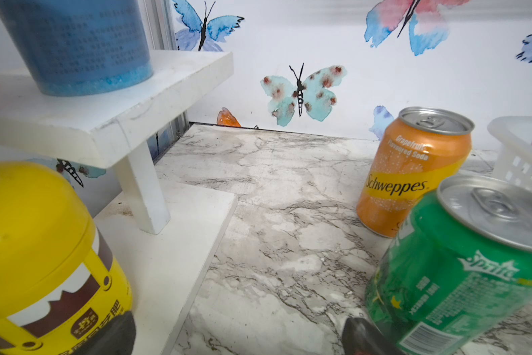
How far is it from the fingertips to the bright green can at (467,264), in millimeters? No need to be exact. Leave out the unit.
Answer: 115
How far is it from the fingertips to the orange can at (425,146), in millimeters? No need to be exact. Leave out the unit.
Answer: 198
